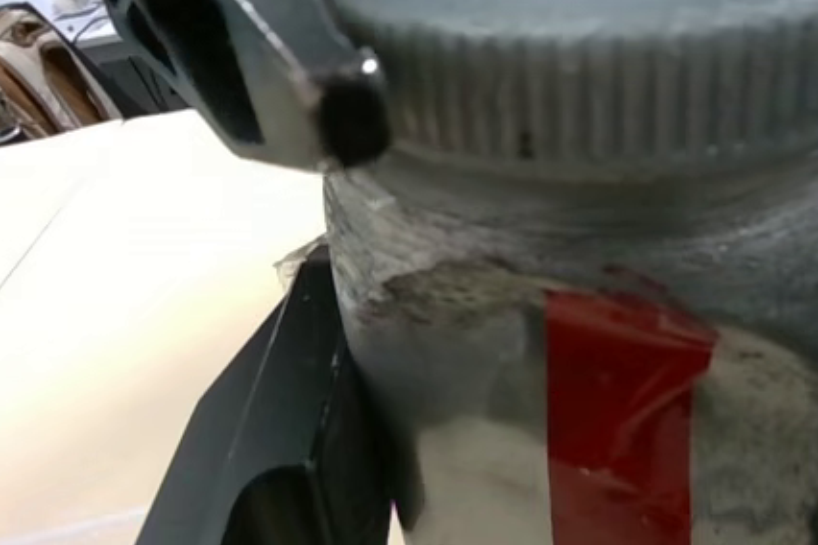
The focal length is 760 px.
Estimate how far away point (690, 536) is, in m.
0.06
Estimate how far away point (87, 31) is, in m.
1.15
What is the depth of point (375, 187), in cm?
5.6
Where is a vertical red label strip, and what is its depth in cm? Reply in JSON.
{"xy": [626, 357], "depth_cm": 5.5}
